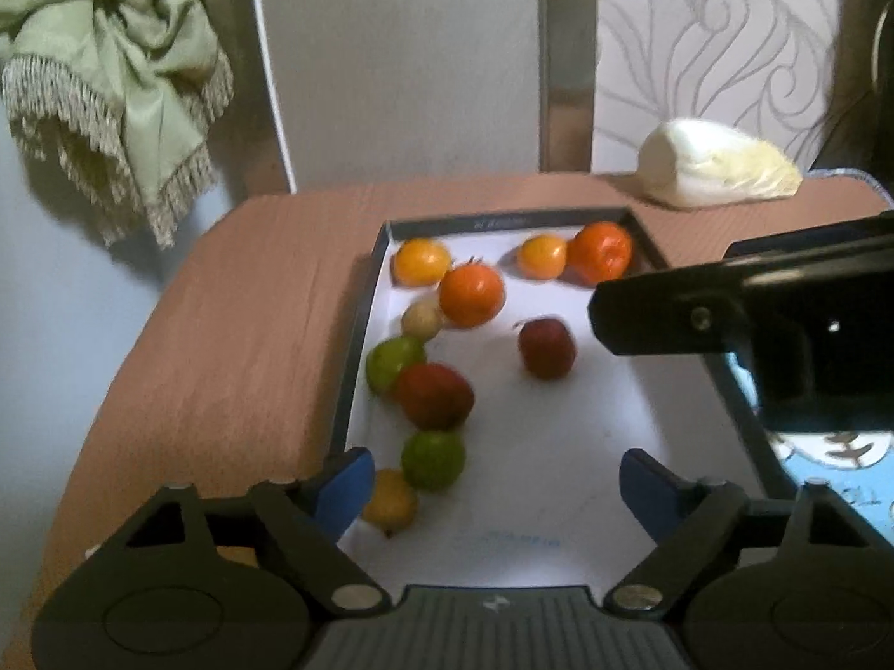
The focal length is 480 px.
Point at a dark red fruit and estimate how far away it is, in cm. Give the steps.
Location: (433, 395)
Opposite edges: (406, 368), (462, 423)
Size in the image = sqrt((462 - 406)^2 + (423 - 368)^2) = 78 px
Real size ≈ 3.6 cm
Depth = focal length * real size / size in the image = 480 * 3.6 / 78 = 22.2 cm
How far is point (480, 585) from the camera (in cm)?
17.0
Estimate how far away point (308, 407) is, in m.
0.24
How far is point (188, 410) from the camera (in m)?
0.24
